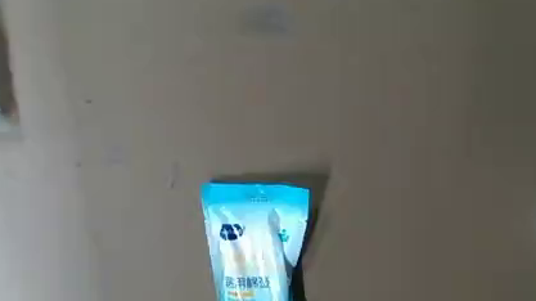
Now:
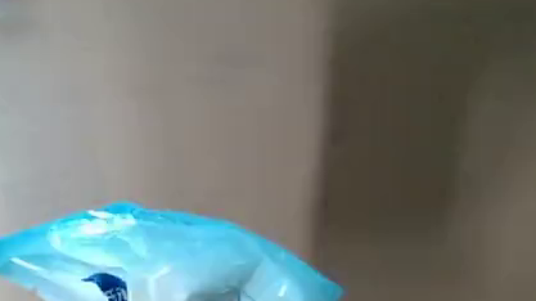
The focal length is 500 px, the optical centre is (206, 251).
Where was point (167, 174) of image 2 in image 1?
[83, 209]
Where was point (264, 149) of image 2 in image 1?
[133, 193]
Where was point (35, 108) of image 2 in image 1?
[14, 176]
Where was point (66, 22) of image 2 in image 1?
[31, 134]
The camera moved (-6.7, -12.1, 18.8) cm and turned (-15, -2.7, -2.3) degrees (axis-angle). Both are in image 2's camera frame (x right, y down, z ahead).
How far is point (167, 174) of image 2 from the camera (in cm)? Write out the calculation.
In image 1: (83, 209)
Lens distortion: small
With the camera's turn undone = (83, 209) rotated by (15, 2.7, 2.3) degrees = (106, 67)
Shift in y = 67 − 174 = -107 px
Pixels from centre = 67 − 251 = -184 px
Depth = (focal length × move down − pixels from centre × move ahead) / shift = (500 × (-12.1) − (-184) × 18.8) / (-107) = (-6050 − (-3459.2)) / (-107) = -2590.8 / (-107) = 24.2 cm
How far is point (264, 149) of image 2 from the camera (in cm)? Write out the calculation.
In image 1: (133, 193)
Lens distortion: small
With the camera's turn undone = (133, 193) rotated by (15, 2.7, 2.3) degrees = (158, 51)
Shift in x = 158 − 264 = -106 px
Pixels from centre = 158 − 206 = -48 px
Depth = (focal length × move right − pixels from centre × move ahead) / shift = (500 × (-6.7) − (-48) × 18.8) / (-106) = (-3350 − (-902.4)) / (-106) = -2447.6 / (-106) = 23.1 cm
